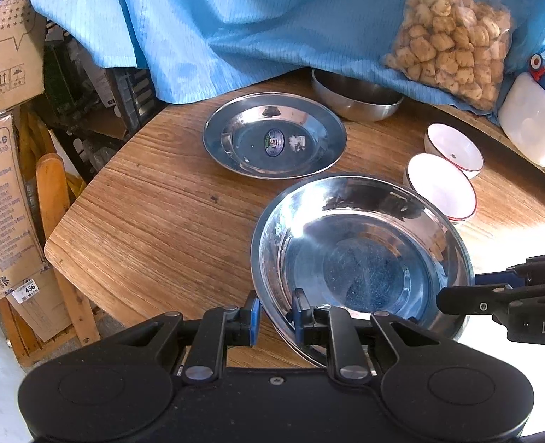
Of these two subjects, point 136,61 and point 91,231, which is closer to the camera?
point 91,231

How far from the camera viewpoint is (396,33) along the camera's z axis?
0.282 m

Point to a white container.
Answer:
[528, 120]

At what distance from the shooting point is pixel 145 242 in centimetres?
21.7

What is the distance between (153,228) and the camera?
0.739 feet

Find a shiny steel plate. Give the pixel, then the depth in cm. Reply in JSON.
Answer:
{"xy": [362, 258], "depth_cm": 19.6}

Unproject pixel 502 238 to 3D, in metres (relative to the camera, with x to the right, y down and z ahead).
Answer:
(0.280, 0.017, 0.231)

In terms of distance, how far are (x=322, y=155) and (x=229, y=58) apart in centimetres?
22.5

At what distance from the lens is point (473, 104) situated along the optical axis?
255 millimetres

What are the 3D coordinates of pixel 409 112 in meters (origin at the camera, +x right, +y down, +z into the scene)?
(0.216, -0.175, 0.354)

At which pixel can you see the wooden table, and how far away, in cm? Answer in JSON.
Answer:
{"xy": [150, 219], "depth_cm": 23.1}

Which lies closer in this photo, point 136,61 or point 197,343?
point 197,343

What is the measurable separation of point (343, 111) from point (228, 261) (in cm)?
22.3

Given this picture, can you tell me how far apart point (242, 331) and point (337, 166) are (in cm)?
22.6

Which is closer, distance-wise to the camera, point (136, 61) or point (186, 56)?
point (136, 61)

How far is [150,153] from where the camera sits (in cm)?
28.0

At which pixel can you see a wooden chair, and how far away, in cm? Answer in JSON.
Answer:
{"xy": [55, 201], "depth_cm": 26.7}

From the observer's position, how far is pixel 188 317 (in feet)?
0.604

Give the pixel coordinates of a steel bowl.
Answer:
(355, 99)

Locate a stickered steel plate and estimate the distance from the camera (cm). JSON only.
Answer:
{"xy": [274, 136], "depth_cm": 30.0}

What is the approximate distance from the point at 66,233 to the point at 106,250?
0.211 ft

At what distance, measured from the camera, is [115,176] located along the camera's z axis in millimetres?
259

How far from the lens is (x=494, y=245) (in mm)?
227
